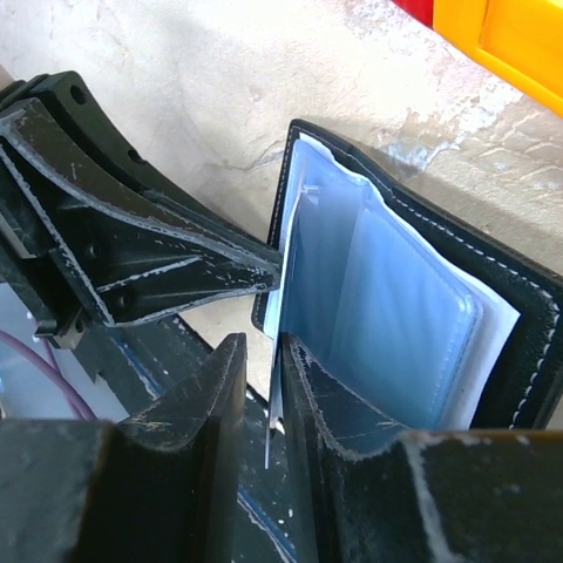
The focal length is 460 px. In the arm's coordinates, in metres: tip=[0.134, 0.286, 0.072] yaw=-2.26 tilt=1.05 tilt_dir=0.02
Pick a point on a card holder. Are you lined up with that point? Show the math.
Card holder: pixel (526, 384)
Where the gripper would land if lowered straight down: (347, 323)
Gap right in the picture ≈ 0.066 m
Gap up in the picture ≈ -0.004 m
Picture right, in the arm's axes = (cos(yaw), sin(yaw)) = (cos(-2.26), sin(-2.26)) = (-0.636, -0.772)
Picture up, in the arm's axes = (-sin(yaw), cos(yaw)) = (0.772, -0.636)
Move = gap right × picture right + gap up × picture up = 0.066 × (-0.636, -0.772) + (-0.004) × (0.772, -0.636) = (-0.045, -0.048) m
Target = tip + move = (0.134, 0.286) + (-0.045, -0.048) = (0.089, 0.238) m
Distance to move = √((-0.045)² + (-0.048)²) = 0.066 m
Lined up (within 0.02 m)? 0.066 ≥ 0.02, so no
